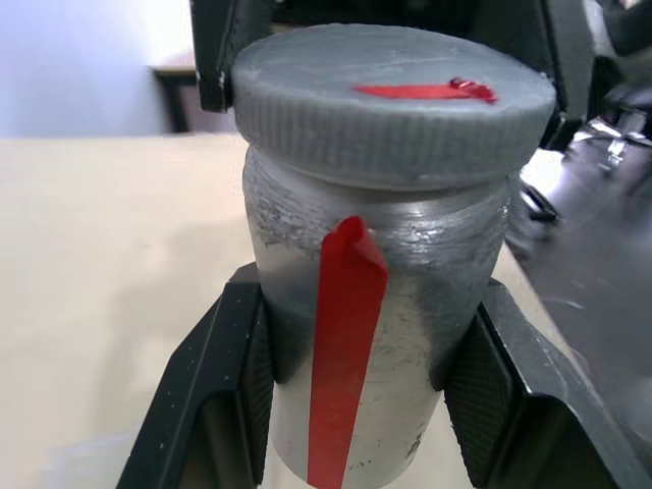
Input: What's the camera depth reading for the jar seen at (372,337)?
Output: ~6 centimetres
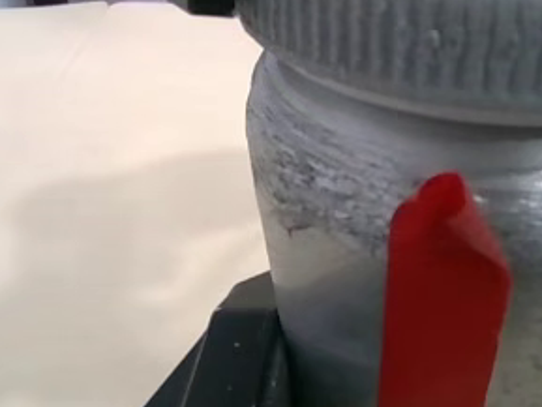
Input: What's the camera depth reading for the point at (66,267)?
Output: ~39 centimetres
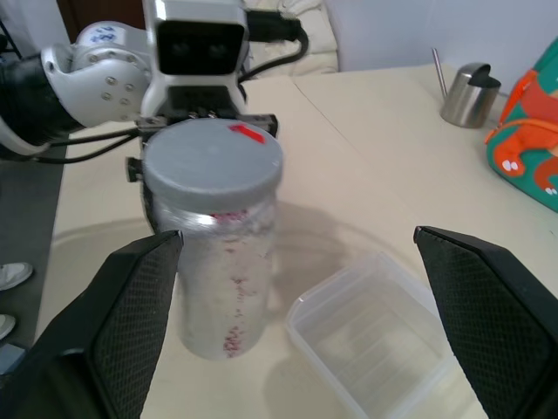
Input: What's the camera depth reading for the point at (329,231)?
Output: ~39 centimetres
